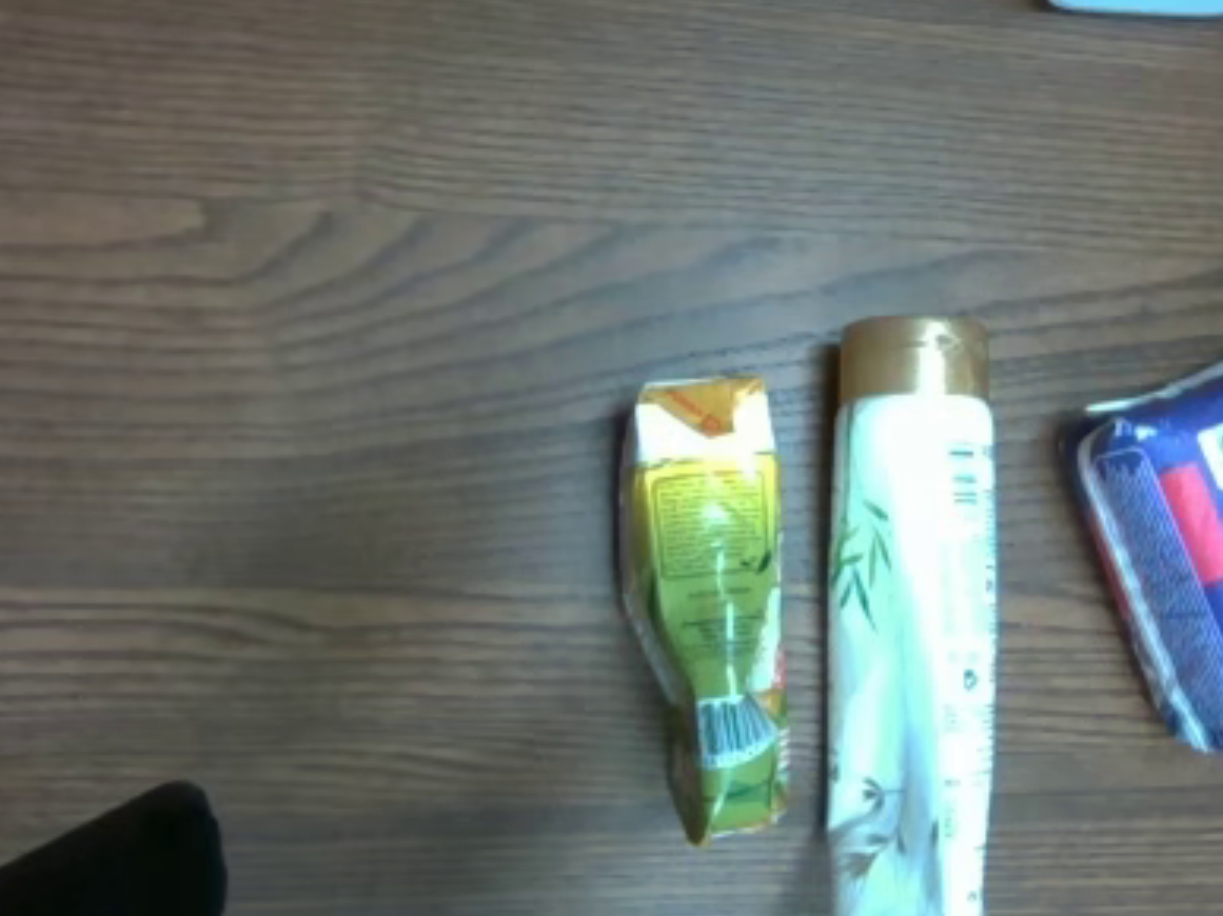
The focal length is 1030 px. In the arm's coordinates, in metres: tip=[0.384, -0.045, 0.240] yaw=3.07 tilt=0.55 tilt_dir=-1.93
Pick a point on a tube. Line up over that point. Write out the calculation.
Tube: at (914, 431)
Where the gripper would land: (603, 636)
Offset right in the picture: about 0.089 m
Offset up in the picture: about 0.066 m
Picture right, in the arm's axes = (cos(yaw), sin(yaw)) = (cos(3.07), sin(3.07)) = (-0.997, 0.072)
Picture up, in the arm's axes = (-sin(yaw), cos(yaw)) = (-0.072, -0.997)
Move = offset right * picture right + offset up * picture up = 0.089 * (-0.997, 0.072) + 0.066 * (-0.072, -0.997) = (-0.093, -0.059) m
New position = tip + move = (0.384, -0.045) + (-0.093, -0.059) = (0.291, -0.104) m
Distance to move = sqrt((-0.093)^2 + (-0.059)^2) = 0.110 m
Lined up already (within 0.02 m)? 0.110 >= 0.02, so no
